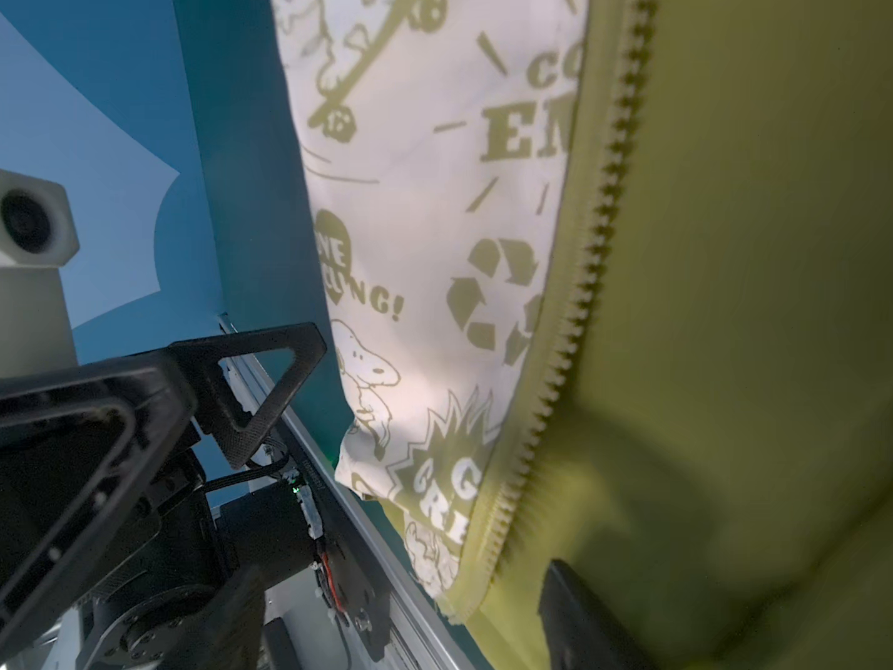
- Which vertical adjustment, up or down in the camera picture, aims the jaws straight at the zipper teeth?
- Up.
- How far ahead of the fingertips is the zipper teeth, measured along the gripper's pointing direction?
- 0.5 inches.
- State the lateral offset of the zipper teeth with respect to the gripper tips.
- Right: 1.5 inches.
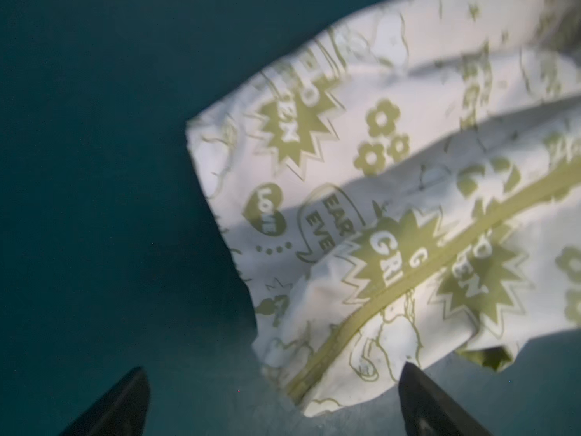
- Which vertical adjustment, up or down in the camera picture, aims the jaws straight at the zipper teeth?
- Up.
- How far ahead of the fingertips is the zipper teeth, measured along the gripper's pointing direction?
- 2.5 inches.
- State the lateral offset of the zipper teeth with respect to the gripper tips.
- Right: 5.2 inches.
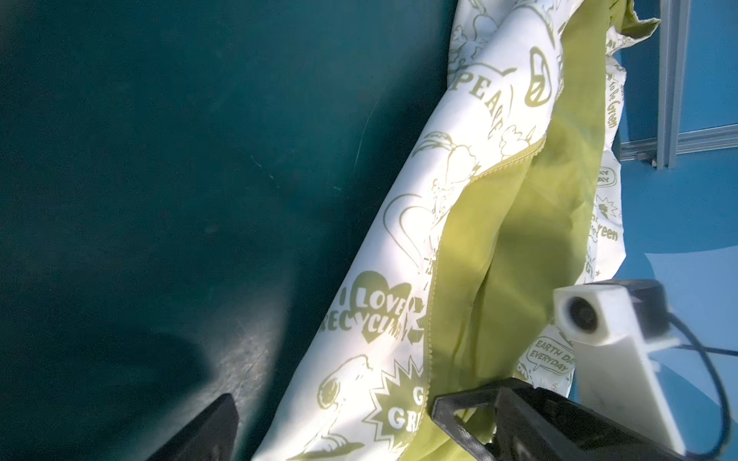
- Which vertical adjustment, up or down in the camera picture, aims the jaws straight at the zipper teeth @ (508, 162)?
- Up.
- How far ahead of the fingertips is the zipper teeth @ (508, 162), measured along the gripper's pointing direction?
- 4.6 inches.
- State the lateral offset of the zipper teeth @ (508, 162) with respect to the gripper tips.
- Right: 3.9 inches.
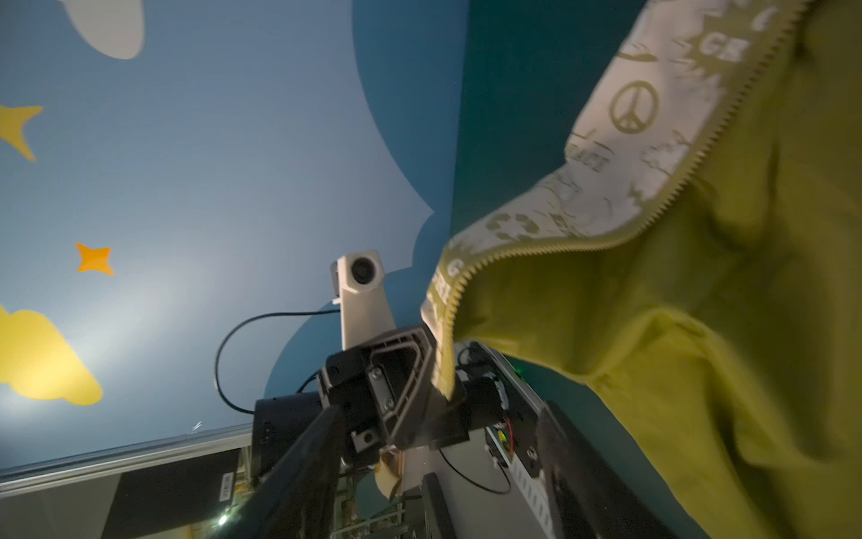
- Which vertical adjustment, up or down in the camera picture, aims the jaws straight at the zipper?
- Up.
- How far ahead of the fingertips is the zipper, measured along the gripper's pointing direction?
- 4.6 inches.
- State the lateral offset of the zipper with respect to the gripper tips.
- Right: 6.6 inches.
